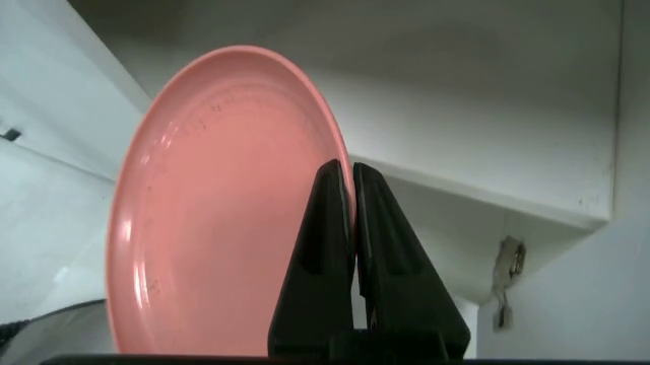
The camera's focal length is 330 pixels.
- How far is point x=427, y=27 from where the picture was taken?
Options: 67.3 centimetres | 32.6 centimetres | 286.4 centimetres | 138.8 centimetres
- 32.6 centimetres
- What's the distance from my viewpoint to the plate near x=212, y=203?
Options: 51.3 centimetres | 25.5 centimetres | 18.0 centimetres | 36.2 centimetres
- 18.0 centimetres
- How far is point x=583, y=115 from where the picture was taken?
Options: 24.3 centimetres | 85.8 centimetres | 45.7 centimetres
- 24.3 centimetres
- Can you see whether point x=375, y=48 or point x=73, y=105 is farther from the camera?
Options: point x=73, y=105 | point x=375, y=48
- point x=73, y=105
